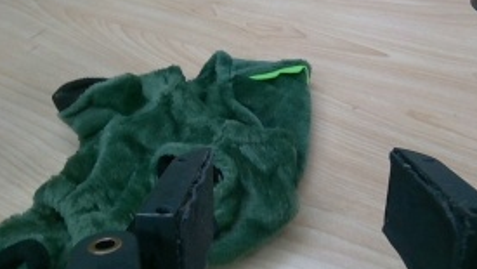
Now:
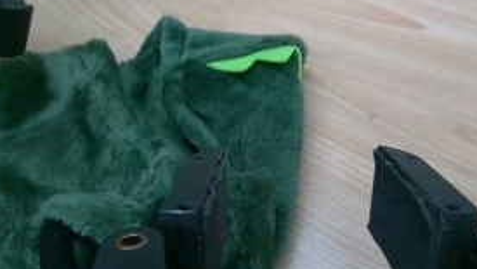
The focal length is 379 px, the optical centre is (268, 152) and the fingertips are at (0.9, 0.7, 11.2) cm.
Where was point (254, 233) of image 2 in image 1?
[285, 154]
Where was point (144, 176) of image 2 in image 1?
[215, 137]
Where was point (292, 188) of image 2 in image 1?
[305, 142]
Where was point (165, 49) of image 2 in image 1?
[219, 70]
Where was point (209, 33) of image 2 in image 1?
[246, 61]
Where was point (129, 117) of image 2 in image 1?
[200, 109]
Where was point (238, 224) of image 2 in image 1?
[276, 151]
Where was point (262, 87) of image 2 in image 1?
[285, 87]
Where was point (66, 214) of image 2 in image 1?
[175, 151]
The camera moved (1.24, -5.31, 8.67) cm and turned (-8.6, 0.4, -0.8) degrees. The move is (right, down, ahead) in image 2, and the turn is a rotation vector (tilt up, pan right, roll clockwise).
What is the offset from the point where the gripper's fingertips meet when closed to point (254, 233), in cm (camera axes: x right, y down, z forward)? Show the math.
Same point in image 1: (285, 154)
Lens distortion: small
With the camera's turn undone = (285, 154) rotated by (8.6, -0.4, 0.8) degrees = (283, 97)
Parallax in y = 97 − 233 = -136 px
Pixels from centre = 97 − 152 = -55 px
Depth = (focal length × move down − pixels from centre × move ahead) / parallax = (379 × (-5.31) − (-55) × 8.67) / (-136) = (-2012.49 − (-476.85)) / (-136) = -1535.64 / (-136) = 11.3 cm
Right of the camera = (x − centre x) × depth / focal length = (254 − 268) × 11.3 / 379 = -0.4 cm
Down from the camera = (y − centre y) × depth / focal length = (233 − 152) × 11.3 / 379 = 2.4 cm
Offset = (right, down, depth) − fingertips = (-0.4, 2.4, 11.3) − (0.9, 0.7, 11.2) = (-1.3, 1.7, 0.1) cm
Between the fingers? maybe
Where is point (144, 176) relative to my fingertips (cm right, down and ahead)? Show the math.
Same point in image 1: (215, 137)
Lens distortion: small
With the camera's turn undone = (215, 137) rotated by (8.6, -0.4, 0.8) degrees = (212, 78)
Parallax in y = 78 − 176 = -98 px
Pixels from centre = 78 − 152 = -74 px
Depth = (focal length × move down − pixels from centre × move ahead) / parallax = (379 × (-5.31) − (-74) × 8.67) / (-98) = (-2012.49 − (-641.58)) / (-98) = -1370.91 / (-98) = 14.0 cm
Right of the camera = (x − centre x) × depth / focal length = (144 − 268) × 14.0 / 379 = -4.6 cm
Down from the camera = (y − centre y) × depth / focal length = (176 − 152) × 14.0 / 379 = 0.9 cm
Offset = (right, down, depth) − fingertips = (-4.6, 0.9, 14.0) − (0.9, 0.7, 11.2) = (-5.5, 0.2, 2.8) cm
Between the fingers? no
